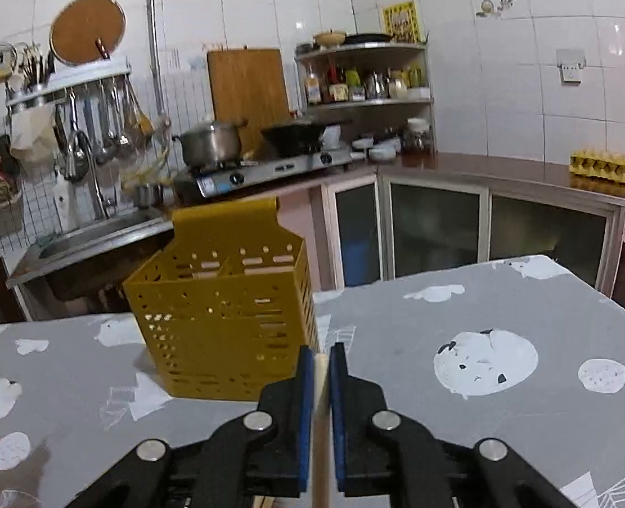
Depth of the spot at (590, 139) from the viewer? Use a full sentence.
The camera sees the spot at (590, 139) at a depth of 1134 mm.
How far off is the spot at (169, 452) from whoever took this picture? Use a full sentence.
The spot at (169, 452) lies at roughly 66 mm from the camera.
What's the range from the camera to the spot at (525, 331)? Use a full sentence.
The spot at (525, 331) lies at roughly 324 mm from the camera.
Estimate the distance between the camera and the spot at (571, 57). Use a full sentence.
From where the picture was taken, the spot at (571, 57) is about 1052 mm away.
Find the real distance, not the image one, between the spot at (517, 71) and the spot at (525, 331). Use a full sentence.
As the crow flies, the spot at (517, 71) to the spot at (525, 331) is 1588 mm.
